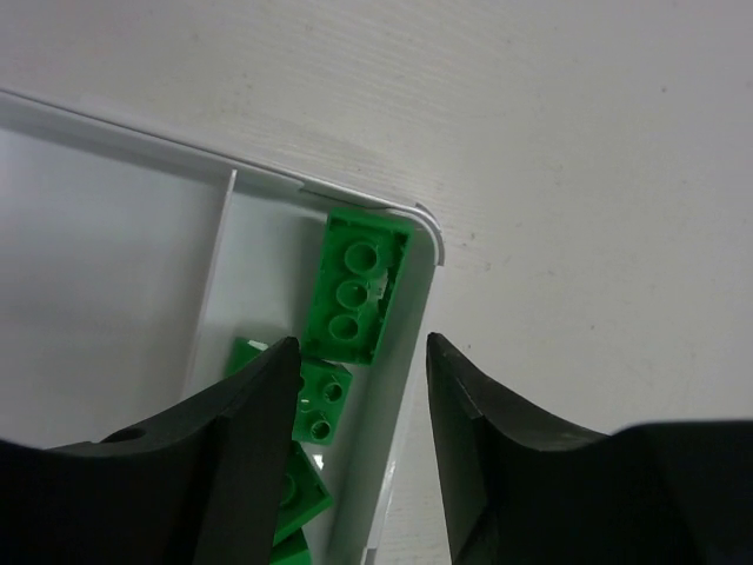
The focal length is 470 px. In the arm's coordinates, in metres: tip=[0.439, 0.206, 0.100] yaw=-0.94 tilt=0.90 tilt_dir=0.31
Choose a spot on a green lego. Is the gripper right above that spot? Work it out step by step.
Green lego: at (365, 250)
Spot straight below the gripper: (326, 330)
Offset right in the image ≈ 0.015 m
Offset up in the image ≈ 0.032 m
Image right, in the arm's axes = (cos(yaw), sin(yaw)) = (cos(-0.94), sin(-0.94)) = (0.590, -0.808)
Image up, in the arm's axes = (-sin(yaw), cos(yaw)) = (0.808, 0.590)
Move = offset right × image right + offset up × image up = 0.015 × (0.590, -0.808) + 0.032 × (0.808, 0.590) = (0.035, 0.007) m
Goal = tip + move = (0.439, 0.206) + (0.035, 0.007) = (0.474, 0.213) m
Length of the move = √(0.035² + 0.007²) = 0.036 m
Lined up (within 0.02 m)? 0.036 ≥ 0.02, so no
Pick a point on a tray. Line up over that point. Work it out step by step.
Tray: at (153, 247)
Spot straight below the gripper: (326, 330)
Offset right in the image ≈ -0.065 m
Offset up in the image ≈ 0.034 m
Image right, in the arm's axes = (cos(yaw), sin(yaw)) = (cos(-0.94), sin(-0.94)) = (0.590, -0.808)
Image up, in the arm's axes = (-sin(yaw), cos(yaw)) = (0.808, 0.590)
Move = offset right × image right + offset up × image up = -0.065 × (0.590, -0.808) + 0.034 × (0.808, 0.590) = (-0.011, 0.073) m
Goal = tip + move = (0.439, 0.206) + (-0.011, 0.073) = (0.428, 0.279) m
Length of the move = √((-0.011)² + 0.073²) = 0.074 m
Lined up before the move (within 0.02 m)? 0.074 ≥ 0.02, so no
